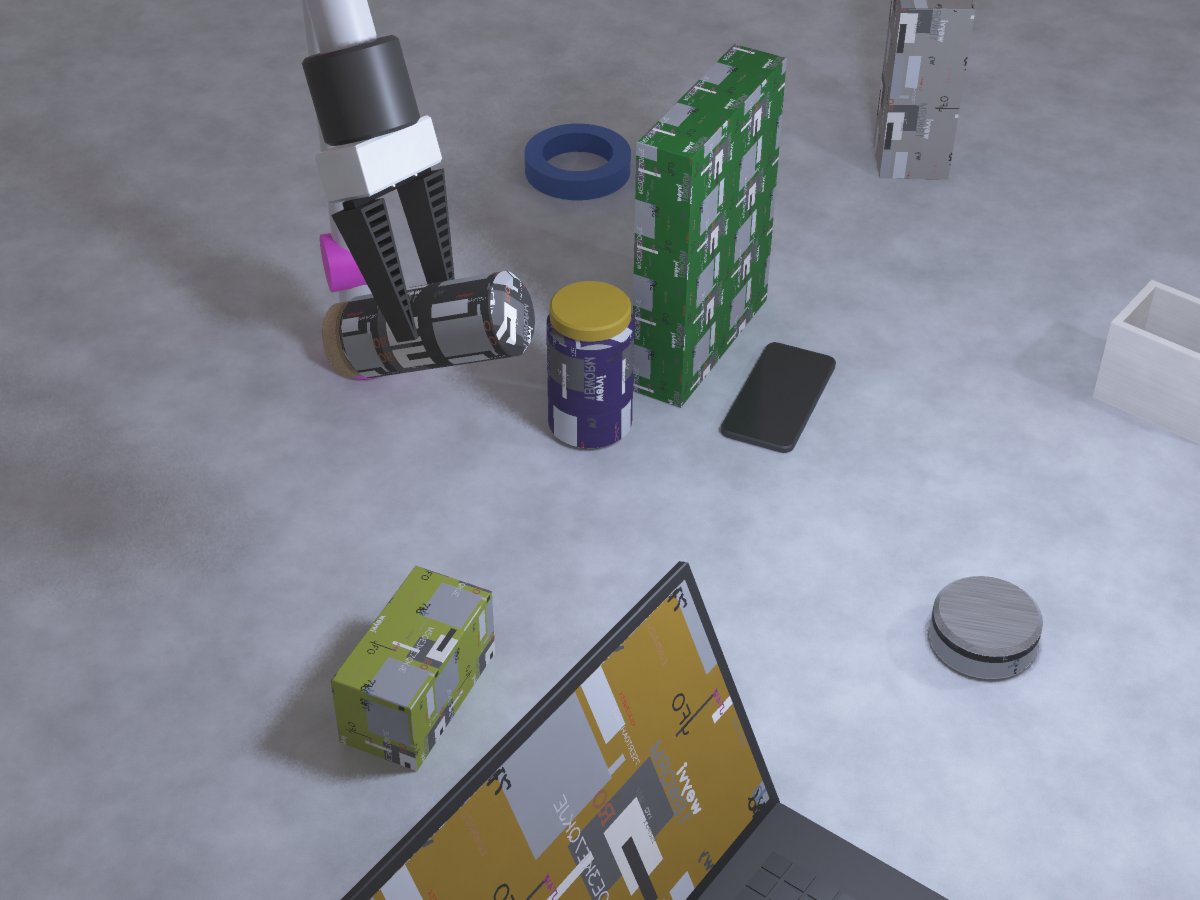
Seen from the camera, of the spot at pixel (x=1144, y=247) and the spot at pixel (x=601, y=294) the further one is the spot at pixel (x=1144, y=247).
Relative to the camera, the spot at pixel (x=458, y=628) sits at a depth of 132 cm.
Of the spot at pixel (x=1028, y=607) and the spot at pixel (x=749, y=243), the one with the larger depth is the spot at pixel (x=749, y=243).
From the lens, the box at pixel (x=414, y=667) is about 129 cm away.
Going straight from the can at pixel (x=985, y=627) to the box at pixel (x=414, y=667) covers 44 cm.
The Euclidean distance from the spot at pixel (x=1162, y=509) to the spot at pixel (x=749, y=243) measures 44 cm.
